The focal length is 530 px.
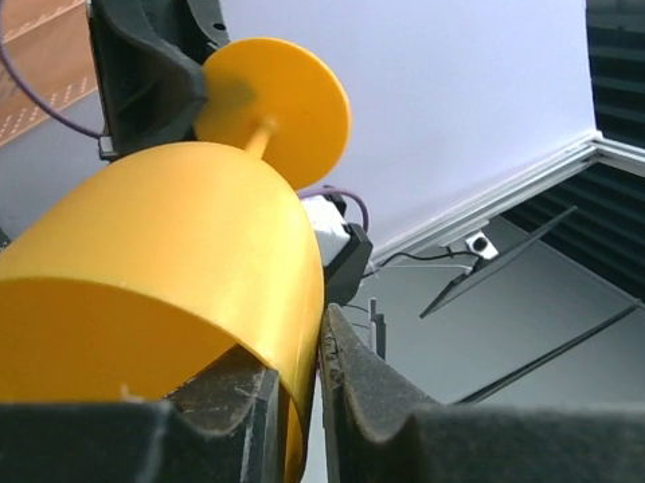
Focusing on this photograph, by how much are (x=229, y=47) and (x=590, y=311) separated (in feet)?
12.802

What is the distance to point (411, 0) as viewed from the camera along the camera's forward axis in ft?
2.531

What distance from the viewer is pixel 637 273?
3.411m

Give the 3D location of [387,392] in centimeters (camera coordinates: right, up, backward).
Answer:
(1.0, -2.3, -8.1)

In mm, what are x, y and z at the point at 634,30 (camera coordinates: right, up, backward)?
(1492, 1010, -2528)

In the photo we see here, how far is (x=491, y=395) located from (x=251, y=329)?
353.7cm

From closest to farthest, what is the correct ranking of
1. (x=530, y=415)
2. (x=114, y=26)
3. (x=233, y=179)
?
(x=530, y=415) → (x=233, y=179) → (x=114, y=26)

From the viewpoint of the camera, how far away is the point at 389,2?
0.762 meters

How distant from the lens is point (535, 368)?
3369 millimetres

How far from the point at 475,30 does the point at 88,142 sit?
606mm

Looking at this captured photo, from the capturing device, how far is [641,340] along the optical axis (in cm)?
332.7

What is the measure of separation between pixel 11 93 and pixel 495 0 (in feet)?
2.284

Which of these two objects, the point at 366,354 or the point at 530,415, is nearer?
the point at 530,415

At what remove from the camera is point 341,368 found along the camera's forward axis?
3.63 inches

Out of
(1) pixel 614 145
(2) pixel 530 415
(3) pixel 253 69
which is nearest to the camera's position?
(2) pixel 530 415

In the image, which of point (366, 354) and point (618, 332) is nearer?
point (366, 354)

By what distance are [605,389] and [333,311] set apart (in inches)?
139.65

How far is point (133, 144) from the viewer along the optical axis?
26.4 centimetres

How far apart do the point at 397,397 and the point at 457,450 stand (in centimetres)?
4.8

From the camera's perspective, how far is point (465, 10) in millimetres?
802

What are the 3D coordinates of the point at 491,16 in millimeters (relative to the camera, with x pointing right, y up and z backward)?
(261, 349, -820)

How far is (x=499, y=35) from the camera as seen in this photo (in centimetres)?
83.8

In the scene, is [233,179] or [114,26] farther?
[114,26]
